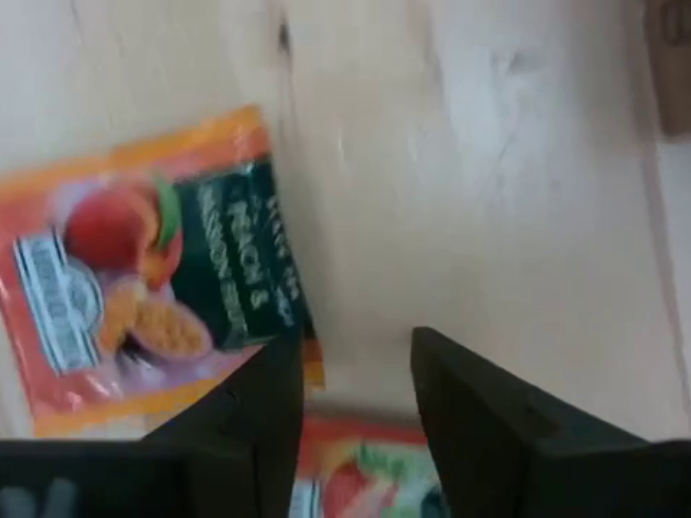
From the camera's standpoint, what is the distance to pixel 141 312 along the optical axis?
10.9cm

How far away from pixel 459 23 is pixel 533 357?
0.079 meters

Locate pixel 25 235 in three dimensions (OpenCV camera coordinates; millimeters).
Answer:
(-77, -6, 108)

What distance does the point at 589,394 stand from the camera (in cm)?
11.6

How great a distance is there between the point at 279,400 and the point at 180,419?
0.016 m

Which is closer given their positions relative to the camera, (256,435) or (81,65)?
(256,435)

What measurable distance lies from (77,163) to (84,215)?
0.012 meters

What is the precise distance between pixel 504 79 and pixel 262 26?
0.056 m

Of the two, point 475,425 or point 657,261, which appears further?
point 657,261

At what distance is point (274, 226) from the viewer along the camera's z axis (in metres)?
0.107

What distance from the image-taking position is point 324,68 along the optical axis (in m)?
0.106

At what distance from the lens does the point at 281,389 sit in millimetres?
75

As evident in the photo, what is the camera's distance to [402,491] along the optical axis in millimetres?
117

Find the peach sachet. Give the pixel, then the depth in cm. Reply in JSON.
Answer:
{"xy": [147, 276], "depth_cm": 10.8}

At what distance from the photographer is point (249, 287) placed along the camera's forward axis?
0.356ft

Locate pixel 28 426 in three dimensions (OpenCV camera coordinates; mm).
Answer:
(-82, 43, 114)

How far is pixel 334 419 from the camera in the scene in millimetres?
115

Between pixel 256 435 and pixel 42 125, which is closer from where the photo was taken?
pixel 256 435
